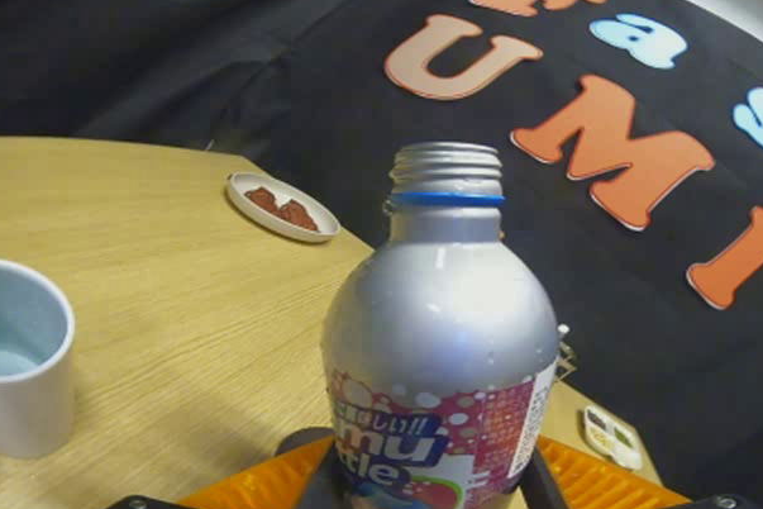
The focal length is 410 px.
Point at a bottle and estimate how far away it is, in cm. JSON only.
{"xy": [443, 323], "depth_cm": 9.3}
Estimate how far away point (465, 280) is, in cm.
9.7
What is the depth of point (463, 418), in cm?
9.5
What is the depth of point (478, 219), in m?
0.101
